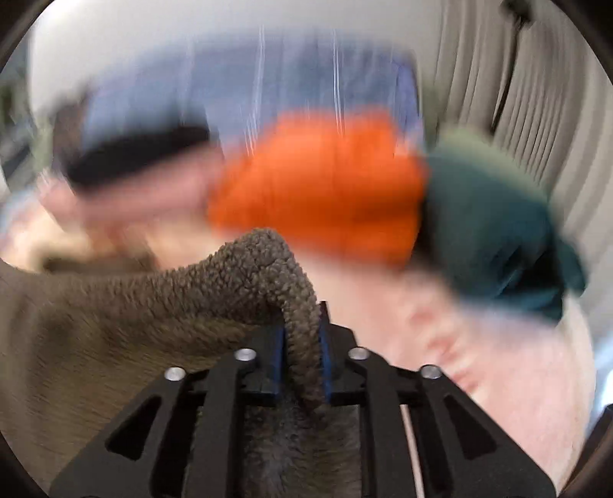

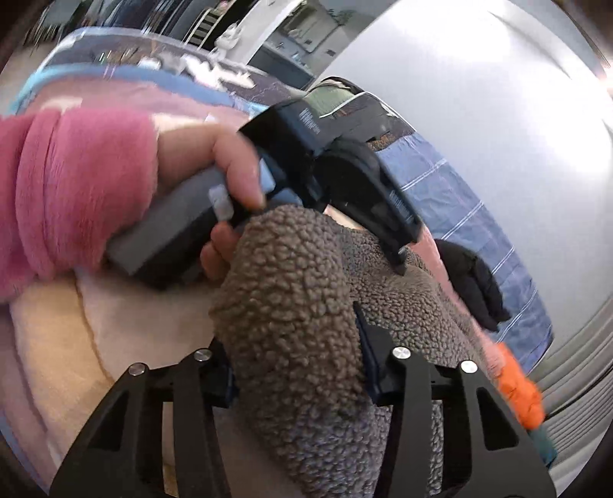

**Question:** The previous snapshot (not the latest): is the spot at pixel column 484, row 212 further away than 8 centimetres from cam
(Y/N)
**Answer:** Y

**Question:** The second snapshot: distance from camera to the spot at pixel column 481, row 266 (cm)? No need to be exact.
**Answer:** 40

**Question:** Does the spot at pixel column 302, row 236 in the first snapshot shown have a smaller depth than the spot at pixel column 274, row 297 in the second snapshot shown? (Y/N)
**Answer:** N

